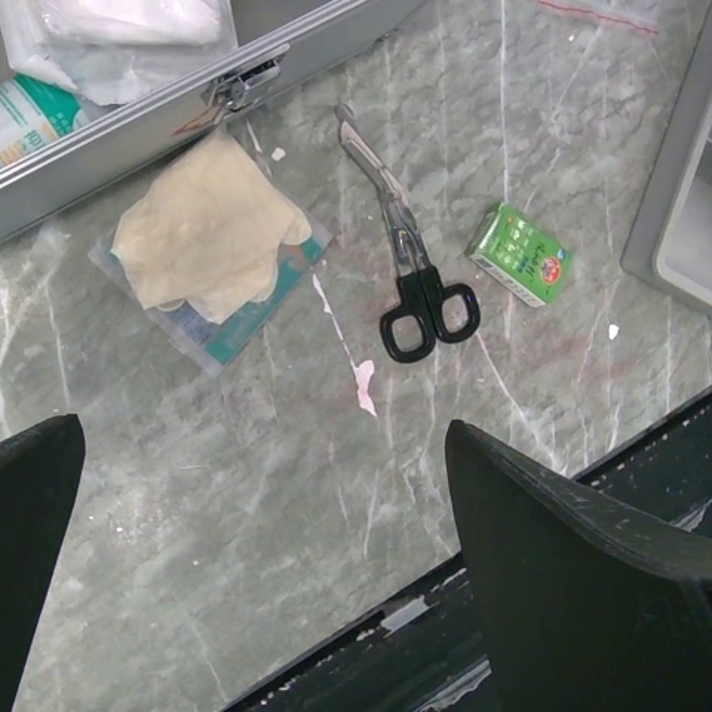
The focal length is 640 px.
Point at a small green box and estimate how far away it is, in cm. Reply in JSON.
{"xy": [522, 258], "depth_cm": 36.0}
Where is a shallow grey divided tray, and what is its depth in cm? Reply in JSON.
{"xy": [711, 252], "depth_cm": 42.8}
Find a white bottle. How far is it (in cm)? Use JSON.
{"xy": [24, 114], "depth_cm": 25.1}
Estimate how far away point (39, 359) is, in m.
0.305
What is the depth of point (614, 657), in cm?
7.3
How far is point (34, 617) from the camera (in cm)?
12.4
